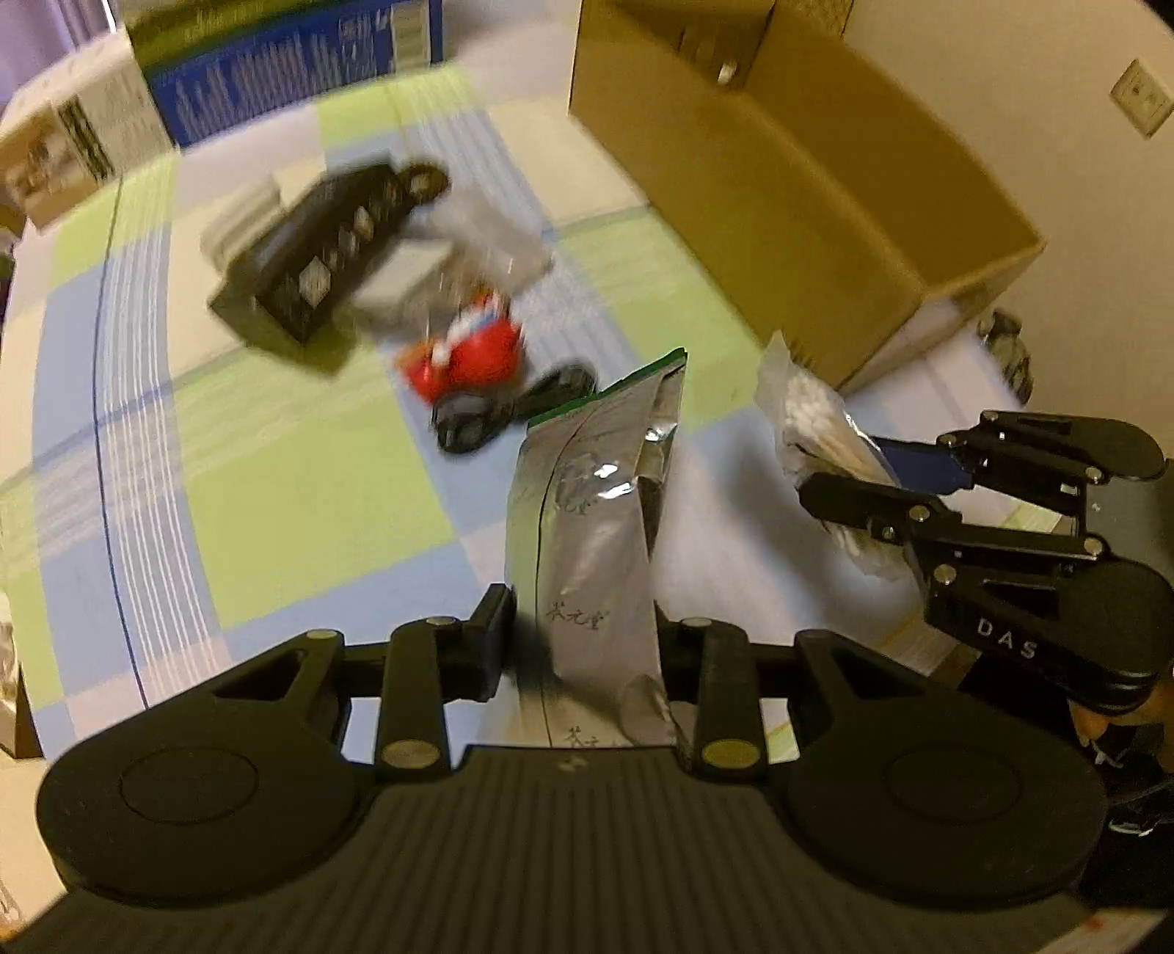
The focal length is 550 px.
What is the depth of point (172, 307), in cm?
31.1
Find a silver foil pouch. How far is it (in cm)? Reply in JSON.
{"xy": [593, 461], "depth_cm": 13.3}
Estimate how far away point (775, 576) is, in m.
0.292
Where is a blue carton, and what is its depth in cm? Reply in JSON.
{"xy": [303, 54], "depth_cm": 34.6}
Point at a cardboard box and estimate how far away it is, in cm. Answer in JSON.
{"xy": [845, 223], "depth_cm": 23.0}
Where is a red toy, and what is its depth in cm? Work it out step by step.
Position in the image: (478, 356)
Endpoints: (422, 397), (514, 321)
Apparent size = sqrt((514 - 422)^2 + (397 - 321)^2) = 119 px
Real size: about 6.5 cm
Depth = focal length * real size / apparent size = 550 * 6.5 / 119 = 30.0 cm
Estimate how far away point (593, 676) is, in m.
0.117
